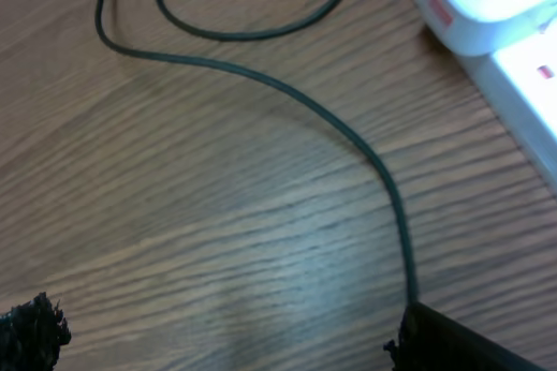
Prompt: For alignment with the white power strip, is a rightward move of the end effector required? Write 1 for yes and 0 for no.
Response: 1

Prompt: Seen from my wrist camera, is the white power strip above or below my line, and how far, in inches? A rough figure will do. Positive means up.
Response: 2

